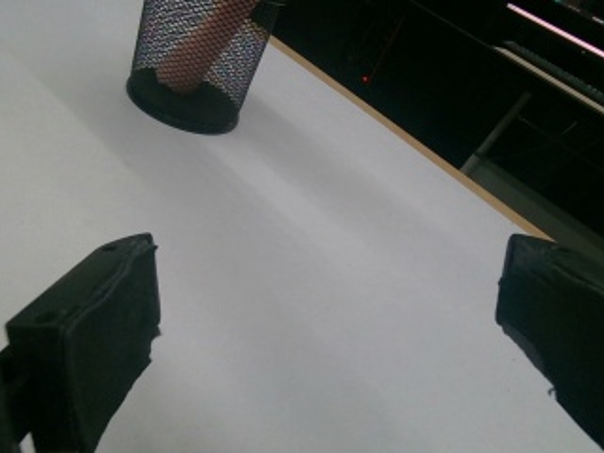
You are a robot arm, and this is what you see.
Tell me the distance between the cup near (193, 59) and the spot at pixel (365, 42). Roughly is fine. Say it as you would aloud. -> one thousand seven hundred thirty-two millimetres
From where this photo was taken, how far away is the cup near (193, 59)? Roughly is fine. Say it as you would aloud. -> two hundred fifty-three millimetres
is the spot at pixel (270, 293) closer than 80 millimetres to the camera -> no
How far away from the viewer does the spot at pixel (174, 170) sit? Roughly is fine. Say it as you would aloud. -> two hundred forty millimetres
